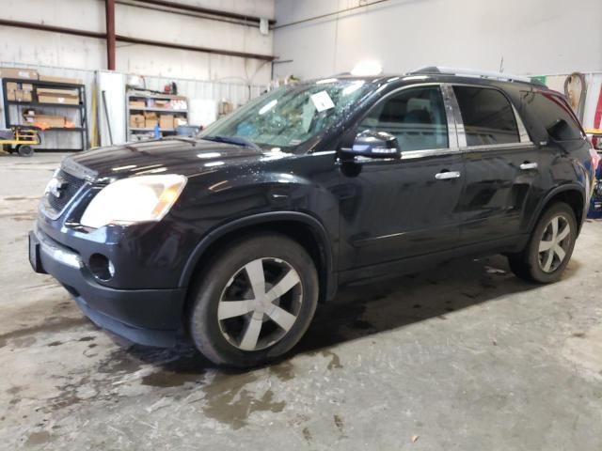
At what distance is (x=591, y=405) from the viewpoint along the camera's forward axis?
215cm

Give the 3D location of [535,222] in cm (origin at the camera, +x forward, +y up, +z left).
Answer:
(342, 2, -167)

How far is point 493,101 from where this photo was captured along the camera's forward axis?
313 centimetres

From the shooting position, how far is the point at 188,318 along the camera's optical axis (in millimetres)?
2135

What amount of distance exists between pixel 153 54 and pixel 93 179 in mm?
13238

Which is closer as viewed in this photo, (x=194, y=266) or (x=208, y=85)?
(x=194, y=266)

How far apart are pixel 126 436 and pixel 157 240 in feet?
2.47

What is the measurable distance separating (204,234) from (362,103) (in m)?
1.12

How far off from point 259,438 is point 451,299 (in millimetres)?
1959

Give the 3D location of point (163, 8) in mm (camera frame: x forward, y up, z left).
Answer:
(13719, 6170, 3921)

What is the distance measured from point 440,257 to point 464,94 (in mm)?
1019

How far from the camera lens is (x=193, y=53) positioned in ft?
47.8

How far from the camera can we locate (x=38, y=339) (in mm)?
2555

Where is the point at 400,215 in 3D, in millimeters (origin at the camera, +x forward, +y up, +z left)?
(2639, 54, -543)

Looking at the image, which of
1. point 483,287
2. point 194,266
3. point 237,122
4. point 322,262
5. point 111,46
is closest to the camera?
point 194,266

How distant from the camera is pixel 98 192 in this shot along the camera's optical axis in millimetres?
2045

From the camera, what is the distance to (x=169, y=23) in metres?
14.0

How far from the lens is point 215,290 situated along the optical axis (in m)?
2.09

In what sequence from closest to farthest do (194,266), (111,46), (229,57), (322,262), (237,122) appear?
(194,266) → (322,262) → (237,122) → (111,46) → (229,57)

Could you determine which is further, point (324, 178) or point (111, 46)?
point (111, 46)

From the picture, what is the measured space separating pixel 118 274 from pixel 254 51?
49.1 ft

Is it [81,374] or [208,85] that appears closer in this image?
[81,374]

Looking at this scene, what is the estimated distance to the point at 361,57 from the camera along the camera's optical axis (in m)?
12.6
